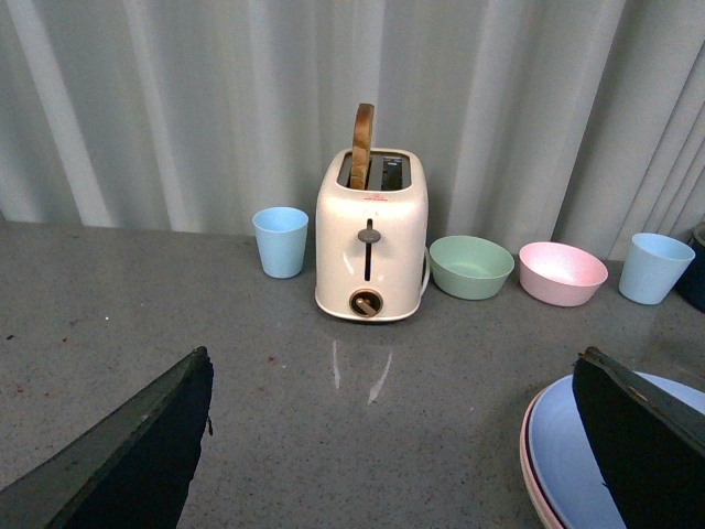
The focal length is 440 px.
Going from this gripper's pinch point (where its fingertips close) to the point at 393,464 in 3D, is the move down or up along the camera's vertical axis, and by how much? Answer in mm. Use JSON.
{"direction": "down", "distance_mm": 153}

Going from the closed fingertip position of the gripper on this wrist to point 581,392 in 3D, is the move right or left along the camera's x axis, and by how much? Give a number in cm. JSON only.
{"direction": "right", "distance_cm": 4.2}

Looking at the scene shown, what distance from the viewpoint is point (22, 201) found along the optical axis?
0.771 meters

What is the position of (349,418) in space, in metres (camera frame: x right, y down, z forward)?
(-0.002, 0.147, 0.438)

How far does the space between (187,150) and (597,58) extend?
0.593 meters

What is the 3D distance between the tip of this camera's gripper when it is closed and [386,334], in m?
0.457

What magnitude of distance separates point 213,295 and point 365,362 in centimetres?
24.4

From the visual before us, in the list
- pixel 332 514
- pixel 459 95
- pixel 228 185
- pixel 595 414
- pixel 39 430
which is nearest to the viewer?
pixel 595 414

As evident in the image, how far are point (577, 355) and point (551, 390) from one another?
0.520ft

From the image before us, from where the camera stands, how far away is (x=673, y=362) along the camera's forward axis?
1.720ft

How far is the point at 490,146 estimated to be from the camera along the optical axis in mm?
656

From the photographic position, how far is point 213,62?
2.067 ft

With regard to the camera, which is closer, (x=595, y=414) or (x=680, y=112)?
(x=595, y=414)

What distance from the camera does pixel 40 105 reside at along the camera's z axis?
0.682 m

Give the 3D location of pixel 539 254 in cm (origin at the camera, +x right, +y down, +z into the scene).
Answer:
(29.2, -2.7, 68.3)

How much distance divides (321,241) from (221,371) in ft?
0.601

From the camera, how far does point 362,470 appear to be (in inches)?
15.33

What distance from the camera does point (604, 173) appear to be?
0.655 m

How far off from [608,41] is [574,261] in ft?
0.982

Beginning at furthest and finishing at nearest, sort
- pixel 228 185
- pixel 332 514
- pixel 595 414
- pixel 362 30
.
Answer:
pixel 228 185
pixel 362 30
pixel 332 514
pixel 595 414

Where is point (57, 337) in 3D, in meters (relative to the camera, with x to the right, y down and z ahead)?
(-0.358, 0.081, 0.529)

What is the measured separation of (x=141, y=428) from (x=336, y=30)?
2.049 feet

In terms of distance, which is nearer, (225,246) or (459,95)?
(459,95)

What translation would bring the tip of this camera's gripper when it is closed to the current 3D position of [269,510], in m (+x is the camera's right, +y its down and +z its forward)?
(-0.076, 0.173, 0.253)

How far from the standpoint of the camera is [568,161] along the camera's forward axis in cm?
63.8

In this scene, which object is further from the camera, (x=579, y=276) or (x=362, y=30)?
(x=579, y=276)

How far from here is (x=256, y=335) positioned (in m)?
0.542
